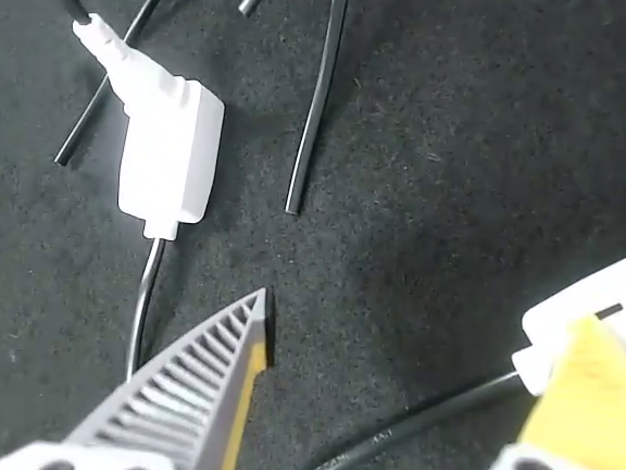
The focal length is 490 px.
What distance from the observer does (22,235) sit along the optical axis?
23.1cm

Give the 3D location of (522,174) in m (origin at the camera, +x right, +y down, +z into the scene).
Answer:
(0.063, -0.018, 0.152)

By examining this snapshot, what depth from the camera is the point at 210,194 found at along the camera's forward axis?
19.2 cm

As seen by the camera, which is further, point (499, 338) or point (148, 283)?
point (148, 283)

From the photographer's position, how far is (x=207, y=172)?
189 millimetres

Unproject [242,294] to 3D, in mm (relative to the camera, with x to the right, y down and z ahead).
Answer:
(-26, 22, 182)

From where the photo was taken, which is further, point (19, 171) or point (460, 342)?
point (19, 171)

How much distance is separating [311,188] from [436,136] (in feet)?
0.149

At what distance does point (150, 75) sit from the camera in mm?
187

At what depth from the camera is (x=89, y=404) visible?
208 mm

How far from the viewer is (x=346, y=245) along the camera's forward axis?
0.170 meters

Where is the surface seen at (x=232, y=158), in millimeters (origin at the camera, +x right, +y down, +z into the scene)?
(-31, -30, 189)

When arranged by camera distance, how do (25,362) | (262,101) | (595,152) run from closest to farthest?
(595,152) < (262,101) < (25,362)

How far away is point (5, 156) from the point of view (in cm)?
24.0

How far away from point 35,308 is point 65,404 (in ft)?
0.150

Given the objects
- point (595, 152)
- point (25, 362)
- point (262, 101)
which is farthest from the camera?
point (25, 362)

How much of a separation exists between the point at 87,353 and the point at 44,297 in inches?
1.41

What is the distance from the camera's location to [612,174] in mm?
144

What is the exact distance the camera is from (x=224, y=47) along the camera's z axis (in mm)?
193

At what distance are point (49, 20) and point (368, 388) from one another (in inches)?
9.04

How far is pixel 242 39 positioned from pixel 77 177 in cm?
9.9

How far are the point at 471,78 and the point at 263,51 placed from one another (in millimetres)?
77

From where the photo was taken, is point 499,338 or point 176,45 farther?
point 176,45
